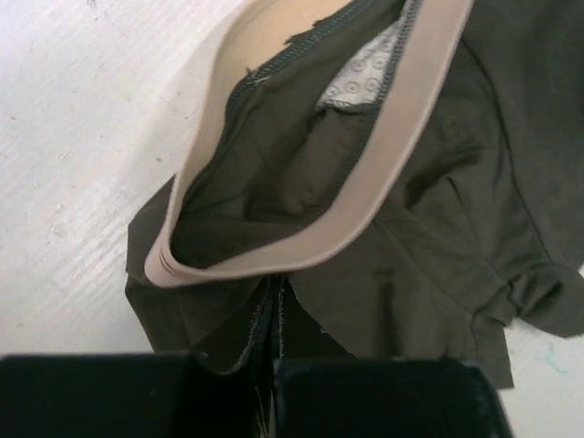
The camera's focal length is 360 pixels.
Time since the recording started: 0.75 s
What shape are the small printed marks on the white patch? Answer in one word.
Circular

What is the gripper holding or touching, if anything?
The gripper appears to be pinching or touching the dark fabric just below the beige band.

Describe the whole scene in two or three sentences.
A dark garment with a wide beige elastic band lies crumpled on a pale, slightly marked surface. The band forms an open loop, and a small white patch with a circular pattern shows inside it. The black gripper is at the bottom of the view.

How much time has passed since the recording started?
0.75 seconds have passed since the recording started.

Compare the depth of the looped beige waistband at pixel <386, 171> and the point at <518, 101>; which is closer to the camera?
looped beige waistband at pixel <386, 171>

